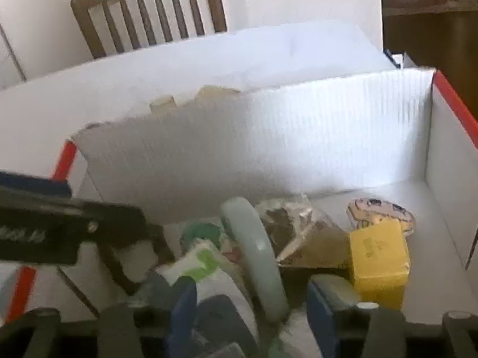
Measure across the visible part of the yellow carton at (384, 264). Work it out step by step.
Actual size ≈ 3.2 cm
Endpoints: (351, 267), (410, 263)
Size in the image = sqrt((410 - 351)^2 + (267 - 263)^2) = 59 px
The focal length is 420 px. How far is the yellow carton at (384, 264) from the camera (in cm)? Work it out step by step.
Depth = focal length * actual size / size in the image = 420 * 3.2 / 59 = 22.8 cm
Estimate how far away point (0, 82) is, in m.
1.19
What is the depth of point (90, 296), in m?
0.28
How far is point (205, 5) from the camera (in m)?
1.21
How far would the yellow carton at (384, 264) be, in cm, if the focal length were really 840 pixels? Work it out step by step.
Depth = focal length * actual size / size in the image = 840 * 3.2 / 59 = 45.6 cm
